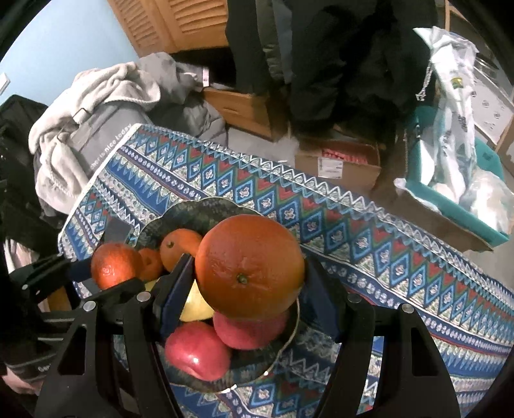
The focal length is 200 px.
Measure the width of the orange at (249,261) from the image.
~0.060m.

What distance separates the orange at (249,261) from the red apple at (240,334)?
~0.102m.

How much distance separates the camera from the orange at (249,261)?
~0.094m.

